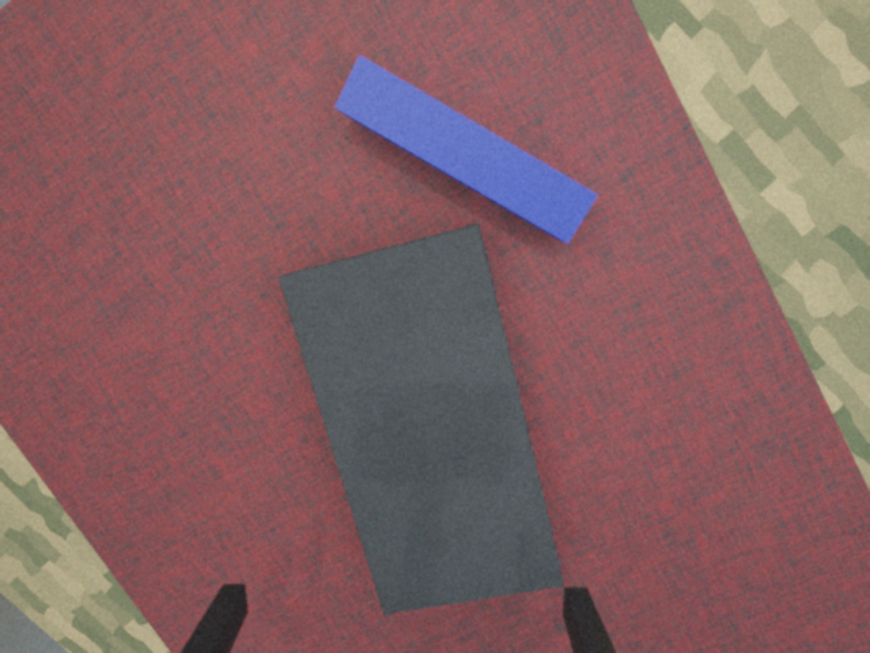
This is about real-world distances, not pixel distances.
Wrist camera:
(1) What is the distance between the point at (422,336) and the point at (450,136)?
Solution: 8.2 centimetres
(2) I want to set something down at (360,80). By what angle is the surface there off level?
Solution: 0°
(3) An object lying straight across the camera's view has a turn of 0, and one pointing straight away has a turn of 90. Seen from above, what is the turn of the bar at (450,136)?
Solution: 29°
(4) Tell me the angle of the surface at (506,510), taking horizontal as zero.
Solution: 0°
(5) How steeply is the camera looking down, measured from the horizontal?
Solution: 77°
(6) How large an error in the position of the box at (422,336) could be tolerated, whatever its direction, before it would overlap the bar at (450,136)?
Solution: 1.1 centimetres
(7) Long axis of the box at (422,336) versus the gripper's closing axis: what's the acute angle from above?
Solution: 75°
